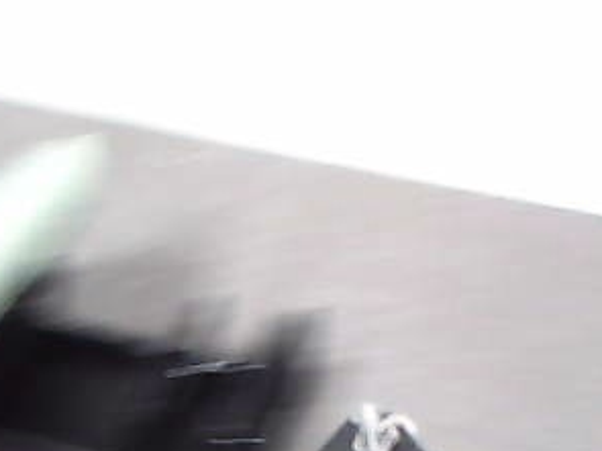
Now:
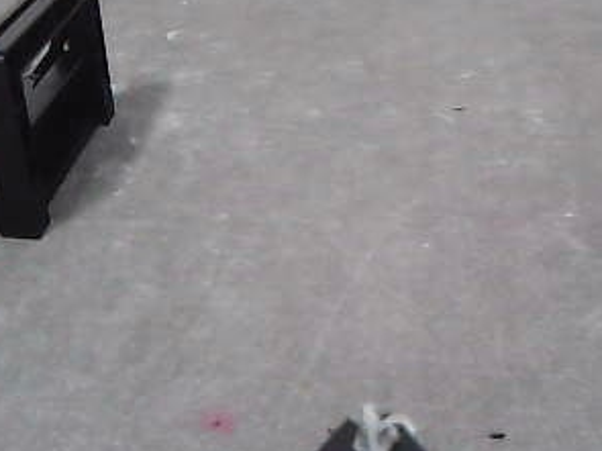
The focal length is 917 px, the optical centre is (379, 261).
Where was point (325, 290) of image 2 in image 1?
out of view
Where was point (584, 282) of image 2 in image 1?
out of view
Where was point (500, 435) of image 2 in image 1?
out of view
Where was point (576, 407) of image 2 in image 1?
out of view
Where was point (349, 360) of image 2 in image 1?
out of view
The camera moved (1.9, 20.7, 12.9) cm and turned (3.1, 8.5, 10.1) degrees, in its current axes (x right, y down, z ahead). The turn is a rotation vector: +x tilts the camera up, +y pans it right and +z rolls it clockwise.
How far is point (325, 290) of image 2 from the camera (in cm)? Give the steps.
Same point in image 1: out of view, so can't triangulate
Depth ≈ 35.0 cm
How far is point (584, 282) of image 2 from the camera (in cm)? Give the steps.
Same point in image 1: out of view, so can't triangulate
Depth ≈ 36.1 cm
